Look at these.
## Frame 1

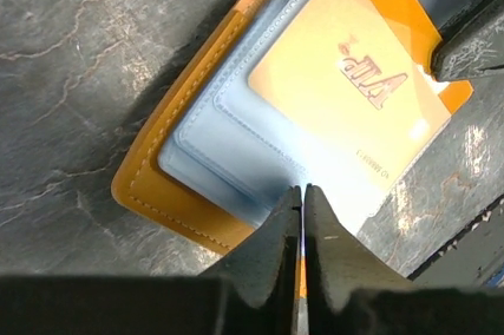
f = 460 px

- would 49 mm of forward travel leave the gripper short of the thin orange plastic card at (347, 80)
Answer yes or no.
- No.
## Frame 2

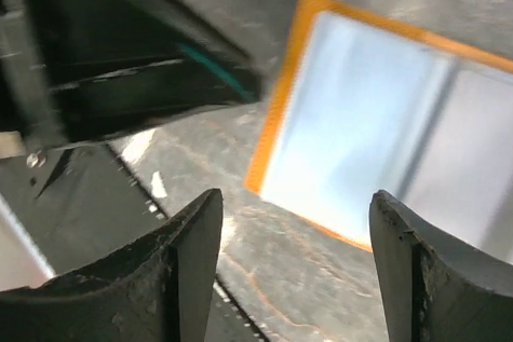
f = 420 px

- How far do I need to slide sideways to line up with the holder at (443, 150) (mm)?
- Right 62 mm.
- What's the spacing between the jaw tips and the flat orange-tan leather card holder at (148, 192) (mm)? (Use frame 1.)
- 50 mm.
